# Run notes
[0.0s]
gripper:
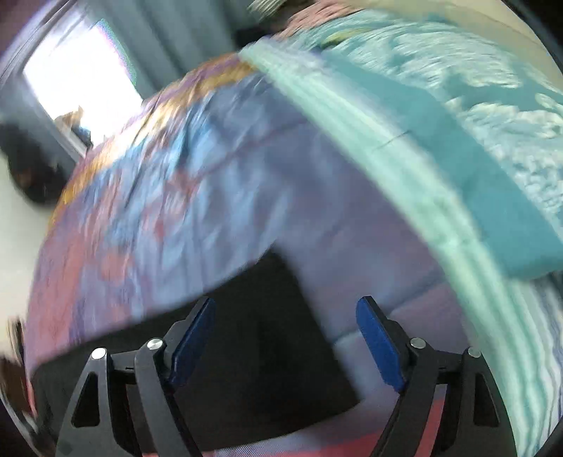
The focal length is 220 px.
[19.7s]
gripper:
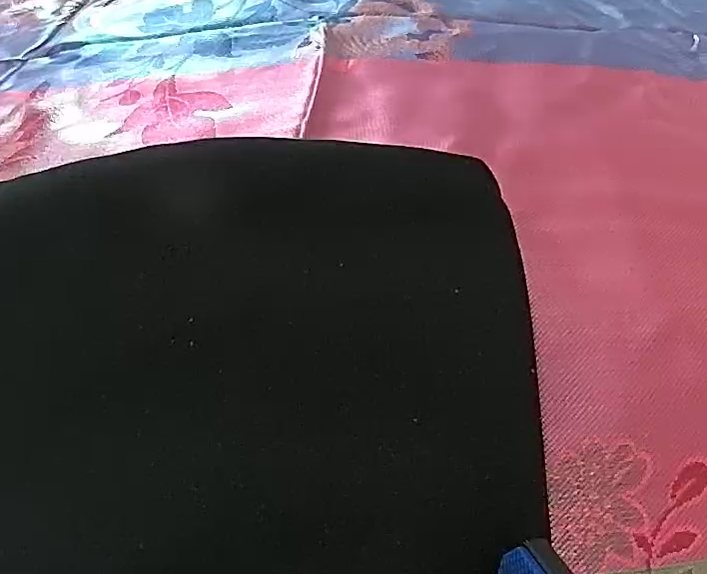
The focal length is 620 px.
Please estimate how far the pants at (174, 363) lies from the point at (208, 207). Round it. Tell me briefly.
~2 inches
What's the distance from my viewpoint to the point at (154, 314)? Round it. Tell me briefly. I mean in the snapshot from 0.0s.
It's 7 inches away.
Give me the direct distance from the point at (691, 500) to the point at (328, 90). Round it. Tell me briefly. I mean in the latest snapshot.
Looks like 9 inches.
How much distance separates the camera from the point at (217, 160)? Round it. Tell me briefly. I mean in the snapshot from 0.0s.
Roughly 11 inches.
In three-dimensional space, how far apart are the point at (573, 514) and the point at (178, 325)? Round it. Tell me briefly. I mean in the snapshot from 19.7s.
Somewhere around 4 inches.
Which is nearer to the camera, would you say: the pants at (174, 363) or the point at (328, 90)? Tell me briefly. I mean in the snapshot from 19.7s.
Pretty sure it's the pants at (174, 363).
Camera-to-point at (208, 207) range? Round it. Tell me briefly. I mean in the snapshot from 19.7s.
Looks like 6 inches.
